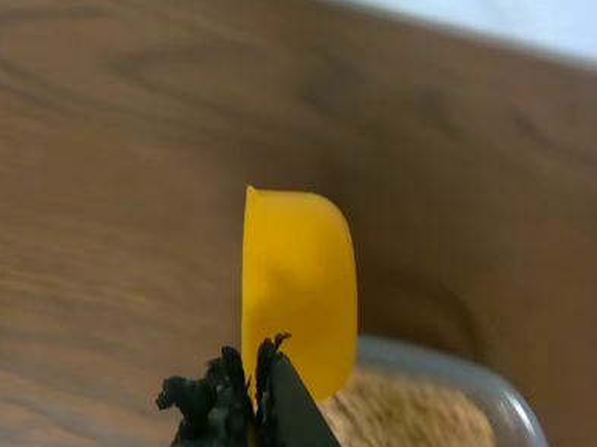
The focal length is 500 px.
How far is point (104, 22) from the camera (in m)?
0.361
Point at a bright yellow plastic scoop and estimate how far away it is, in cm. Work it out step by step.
Position in the image: (298, 255)
Edge pixels: (244, 292), (355, 295)
Size in pixels = √((355 − 244)² + (295 − 292)²) = 111 px
Actual size ≈ 2.9 cm
Distance from the camera = focal length × actual size ÷ size in pixels = 500 × 2.9 ÷ 111 = 13.1 cm
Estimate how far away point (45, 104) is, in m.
0.334
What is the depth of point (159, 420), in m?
0.283
